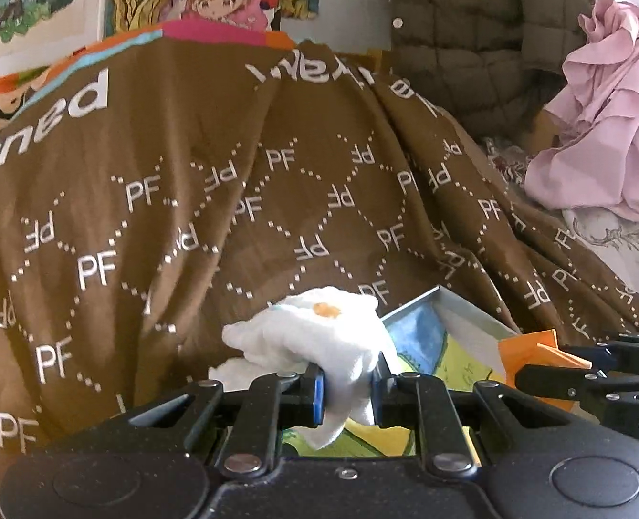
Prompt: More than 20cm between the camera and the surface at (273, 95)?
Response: yes

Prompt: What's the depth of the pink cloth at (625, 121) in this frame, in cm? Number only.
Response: 33.8

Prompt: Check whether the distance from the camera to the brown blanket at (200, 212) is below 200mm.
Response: no

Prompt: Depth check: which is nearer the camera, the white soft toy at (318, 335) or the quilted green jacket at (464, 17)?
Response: white soft toy

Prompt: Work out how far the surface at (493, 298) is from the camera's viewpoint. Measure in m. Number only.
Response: 0.290

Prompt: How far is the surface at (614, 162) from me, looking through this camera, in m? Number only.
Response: 0.359

